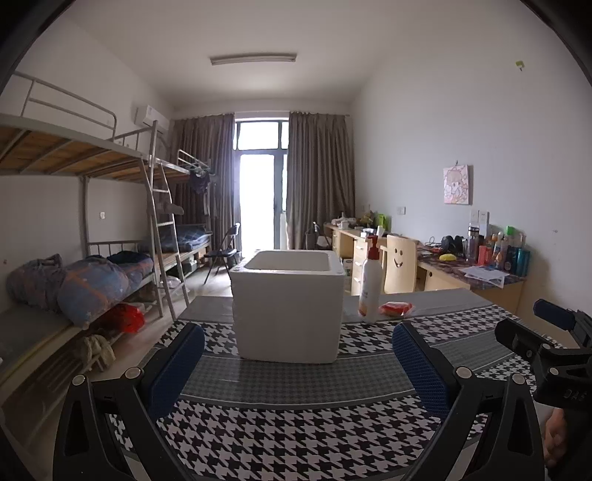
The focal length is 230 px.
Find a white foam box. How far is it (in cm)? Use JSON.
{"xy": [289, 307], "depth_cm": 33.5}
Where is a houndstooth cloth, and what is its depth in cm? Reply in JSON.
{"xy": [296, 433], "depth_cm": 21.7}
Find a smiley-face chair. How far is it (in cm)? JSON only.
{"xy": [400, 266], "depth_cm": 131.7}
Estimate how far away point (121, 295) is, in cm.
106.9
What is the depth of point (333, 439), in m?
0.206
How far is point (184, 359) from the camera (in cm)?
8.3
